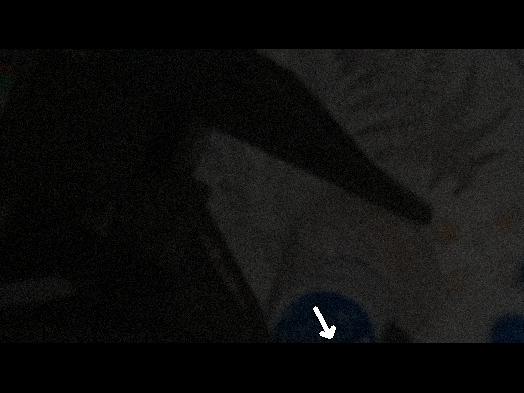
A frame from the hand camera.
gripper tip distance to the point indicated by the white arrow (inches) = 0.4
